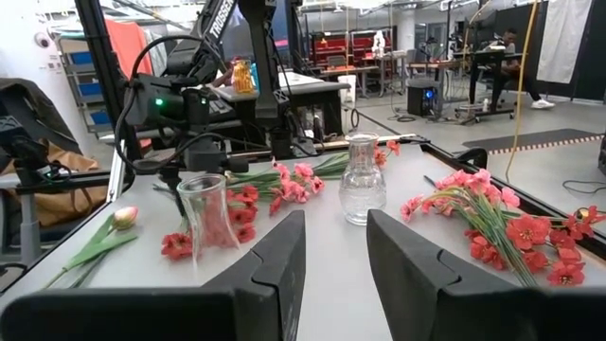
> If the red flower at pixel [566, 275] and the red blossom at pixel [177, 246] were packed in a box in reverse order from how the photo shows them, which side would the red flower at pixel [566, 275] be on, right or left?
left
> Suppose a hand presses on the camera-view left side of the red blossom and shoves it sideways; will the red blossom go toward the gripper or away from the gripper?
toward the gripper
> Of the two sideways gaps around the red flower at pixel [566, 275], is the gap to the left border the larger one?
yes
